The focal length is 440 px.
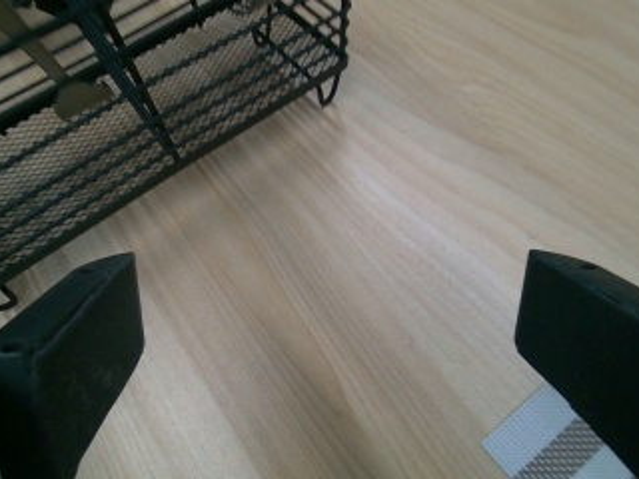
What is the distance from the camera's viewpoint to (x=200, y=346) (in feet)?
0.58

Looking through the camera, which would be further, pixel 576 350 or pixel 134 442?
pixel 134 442

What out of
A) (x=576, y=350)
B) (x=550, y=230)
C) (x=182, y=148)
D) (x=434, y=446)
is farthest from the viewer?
(x=182, y=148)

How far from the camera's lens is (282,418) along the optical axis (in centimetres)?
16.5

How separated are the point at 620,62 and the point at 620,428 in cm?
23.7

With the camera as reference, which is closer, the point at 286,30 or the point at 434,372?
the point at 434,372

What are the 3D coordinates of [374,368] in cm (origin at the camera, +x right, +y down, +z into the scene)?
(2.1, 5.1, 17.3)

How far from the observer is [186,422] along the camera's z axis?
165 millimetres

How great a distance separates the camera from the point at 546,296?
90mm

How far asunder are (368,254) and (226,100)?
10.6 cm

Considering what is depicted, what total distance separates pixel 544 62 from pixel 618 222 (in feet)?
0.33

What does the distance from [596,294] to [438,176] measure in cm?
14.1

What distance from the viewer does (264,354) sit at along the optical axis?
0.578ft

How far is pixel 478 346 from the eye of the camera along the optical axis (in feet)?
0.58

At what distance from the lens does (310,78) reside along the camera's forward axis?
0.20 metres

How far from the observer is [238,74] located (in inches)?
9.58

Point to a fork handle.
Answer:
(36, 54)

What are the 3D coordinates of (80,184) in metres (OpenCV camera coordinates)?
(-0.111, -0.026, 0.194)
